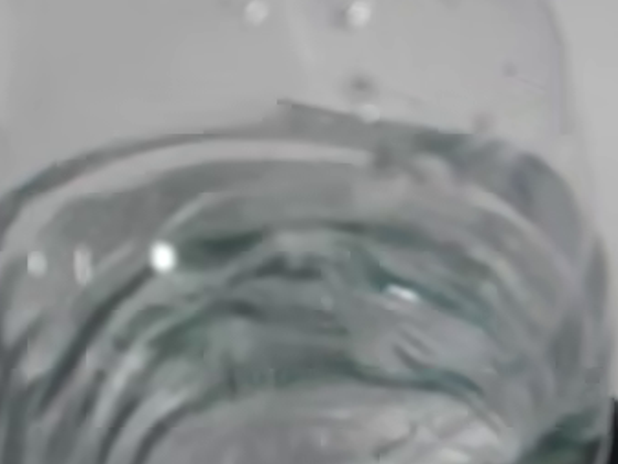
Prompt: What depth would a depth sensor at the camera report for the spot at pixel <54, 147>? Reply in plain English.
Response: 328 mm, roughly.

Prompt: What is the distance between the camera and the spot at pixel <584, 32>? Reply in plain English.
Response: 341 mm, roughly.

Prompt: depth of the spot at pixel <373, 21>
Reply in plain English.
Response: Estimated at 379 mm.

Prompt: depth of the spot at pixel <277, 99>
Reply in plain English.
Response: 338 mm or so.

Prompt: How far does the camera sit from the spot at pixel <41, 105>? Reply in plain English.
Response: The camera is 355 mm from the spot at pixel <41, 105>.

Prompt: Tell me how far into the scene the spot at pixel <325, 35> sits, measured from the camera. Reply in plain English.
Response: Around 374 mm.

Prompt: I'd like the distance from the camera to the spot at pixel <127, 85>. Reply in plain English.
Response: 361 mm.

